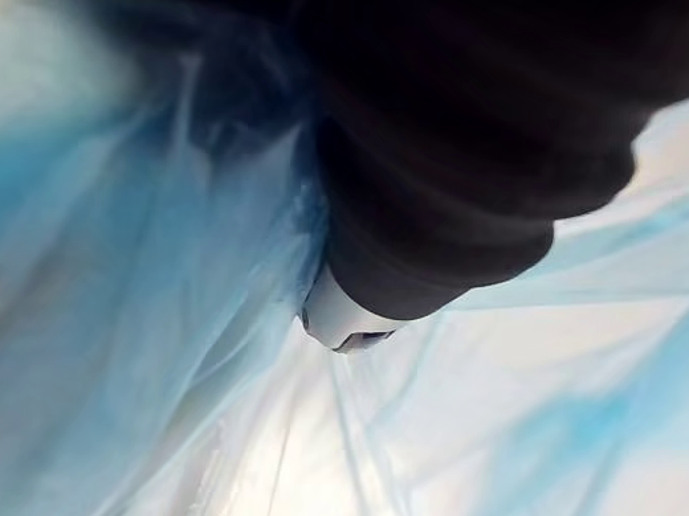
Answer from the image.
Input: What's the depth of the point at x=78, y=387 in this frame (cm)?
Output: around 11 centimetres
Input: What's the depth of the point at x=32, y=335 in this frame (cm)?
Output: around 9 centimetres
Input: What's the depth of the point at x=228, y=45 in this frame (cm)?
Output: around 7 centimetres
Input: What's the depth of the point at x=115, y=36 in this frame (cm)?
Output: around 8 centimetres
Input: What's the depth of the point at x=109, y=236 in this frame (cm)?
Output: around 9 centimetres
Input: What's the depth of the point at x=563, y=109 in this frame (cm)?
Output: around 6 centimetres
